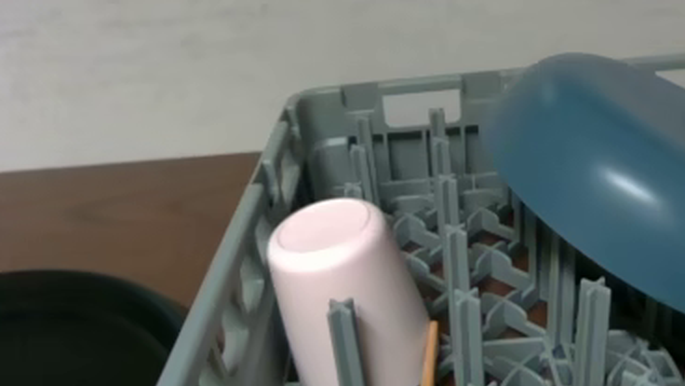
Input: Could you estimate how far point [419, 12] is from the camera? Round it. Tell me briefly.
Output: Looking through the camera, point [419, 12] is about 56 centimeters away.
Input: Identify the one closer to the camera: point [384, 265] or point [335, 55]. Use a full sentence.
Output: When point [384, 265] and point [335, 55] are compared by distance to the camera, the closer is point [384, 265].
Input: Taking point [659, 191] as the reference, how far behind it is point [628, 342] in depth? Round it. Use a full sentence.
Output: Behind point [659, 191], at a greater camera distance, sits point [628, 342], by 8 centimeters.
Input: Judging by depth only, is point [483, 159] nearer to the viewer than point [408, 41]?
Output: yes
